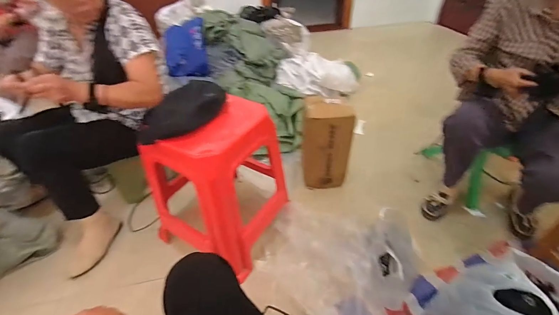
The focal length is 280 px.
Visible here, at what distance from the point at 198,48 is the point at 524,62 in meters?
1.63

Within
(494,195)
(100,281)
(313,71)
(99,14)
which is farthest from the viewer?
(313,71)

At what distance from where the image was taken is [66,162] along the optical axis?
1034mm

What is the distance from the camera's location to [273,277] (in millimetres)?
915

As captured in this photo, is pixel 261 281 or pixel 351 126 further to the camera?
pixel 351 126

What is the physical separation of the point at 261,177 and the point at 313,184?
23.4cm

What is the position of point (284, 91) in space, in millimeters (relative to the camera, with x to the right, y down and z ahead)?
(30, -420, 1774)

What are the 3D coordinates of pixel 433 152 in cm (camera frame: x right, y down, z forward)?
(69.3, -2.3, 126.2)

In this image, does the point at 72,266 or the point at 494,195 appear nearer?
the point at 72,266

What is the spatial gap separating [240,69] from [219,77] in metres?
0.17

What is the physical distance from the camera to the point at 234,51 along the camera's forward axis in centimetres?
199.5

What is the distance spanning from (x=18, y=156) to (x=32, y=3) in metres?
1.73

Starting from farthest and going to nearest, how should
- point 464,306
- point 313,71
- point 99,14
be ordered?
1. point 313,71
2. point 99,14
3. point 464,306

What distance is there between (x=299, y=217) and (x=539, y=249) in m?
0.74

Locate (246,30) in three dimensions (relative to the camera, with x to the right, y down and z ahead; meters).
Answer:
(-0.250, -0.970, 2.150)

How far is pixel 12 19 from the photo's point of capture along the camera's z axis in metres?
1.94

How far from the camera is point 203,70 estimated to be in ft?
5.83

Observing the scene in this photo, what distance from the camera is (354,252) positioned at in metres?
0.86

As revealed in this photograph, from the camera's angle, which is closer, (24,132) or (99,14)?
(99,14)

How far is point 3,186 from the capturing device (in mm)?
1109

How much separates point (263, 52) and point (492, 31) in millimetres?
1461

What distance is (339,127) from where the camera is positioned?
1.04 m

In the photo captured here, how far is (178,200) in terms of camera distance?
1.13m
